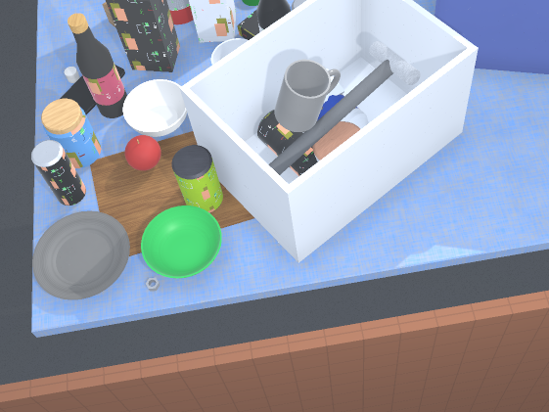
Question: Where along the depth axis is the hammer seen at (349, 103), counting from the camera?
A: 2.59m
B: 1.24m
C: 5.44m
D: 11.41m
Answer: B

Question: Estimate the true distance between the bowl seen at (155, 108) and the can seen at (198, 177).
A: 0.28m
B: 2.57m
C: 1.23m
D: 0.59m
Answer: A

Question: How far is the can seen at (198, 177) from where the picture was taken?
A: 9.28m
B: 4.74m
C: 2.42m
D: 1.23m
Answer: D

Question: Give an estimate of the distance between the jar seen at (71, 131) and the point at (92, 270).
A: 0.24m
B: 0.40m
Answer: A

